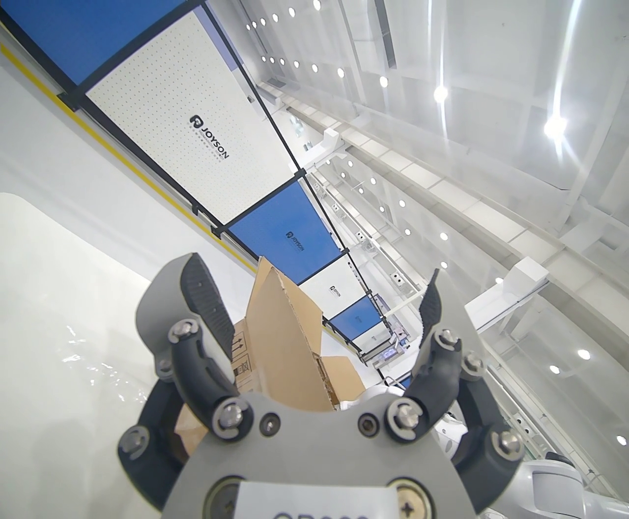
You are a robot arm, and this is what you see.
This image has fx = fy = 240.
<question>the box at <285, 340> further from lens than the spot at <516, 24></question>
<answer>no</answer>
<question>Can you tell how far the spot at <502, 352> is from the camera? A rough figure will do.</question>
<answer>716 cm</answer>
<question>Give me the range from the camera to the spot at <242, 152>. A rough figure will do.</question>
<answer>210 cm</answer>
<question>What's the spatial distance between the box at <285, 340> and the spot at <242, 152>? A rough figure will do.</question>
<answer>224 cm</answer>
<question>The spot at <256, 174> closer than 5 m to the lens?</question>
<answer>yes</answer>
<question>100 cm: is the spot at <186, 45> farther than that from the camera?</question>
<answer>yes</answer>
